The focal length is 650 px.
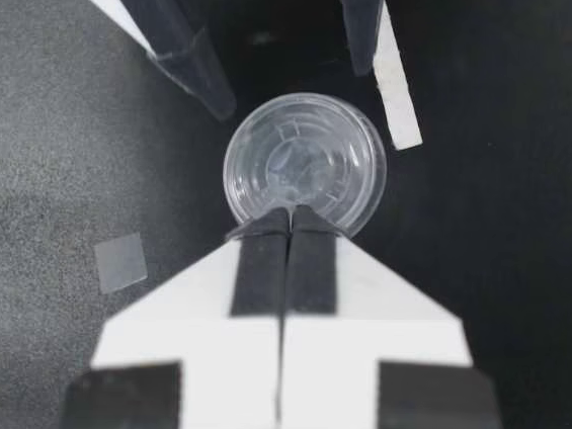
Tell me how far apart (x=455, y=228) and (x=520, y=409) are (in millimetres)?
56

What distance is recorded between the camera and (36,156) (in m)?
0.245

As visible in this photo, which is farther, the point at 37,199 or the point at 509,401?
the point at 37,199

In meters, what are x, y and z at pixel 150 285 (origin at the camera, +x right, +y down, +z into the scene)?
(-0.047, 0.025, 0.223)

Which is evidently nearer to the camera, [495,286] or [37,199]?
[495,286]

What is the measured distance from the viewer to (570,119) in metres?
0.193

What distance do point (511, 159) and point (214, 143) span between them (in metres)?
0.098

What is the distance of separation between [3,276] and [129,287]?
0.053m

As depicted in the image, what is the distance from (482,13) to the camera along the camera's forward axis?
0.672 feet

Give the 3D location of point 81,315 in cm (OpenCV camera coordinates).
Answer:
(-7.3, 3.6, 22.9)

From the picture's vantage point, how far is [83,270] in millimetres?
232

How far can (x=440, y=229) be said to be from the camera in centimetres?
19.9

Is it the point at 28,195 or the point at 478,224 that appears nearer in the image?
the point at 478,224

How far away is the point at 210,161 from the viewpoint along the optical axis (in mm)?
224

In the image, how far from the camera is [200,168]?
0.224m

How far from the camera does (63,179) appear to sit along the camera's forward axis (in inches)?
9.44

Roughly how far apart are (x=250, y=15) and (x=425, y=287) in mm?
111

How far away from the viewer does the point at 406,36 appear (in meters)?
0.211

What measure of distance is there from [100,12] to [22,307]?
0.376 feet

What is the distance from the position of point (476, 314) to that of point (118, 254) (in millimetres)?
123

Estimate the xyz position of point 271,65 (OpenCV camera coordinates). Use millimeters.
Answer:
(-5, -51, 222)
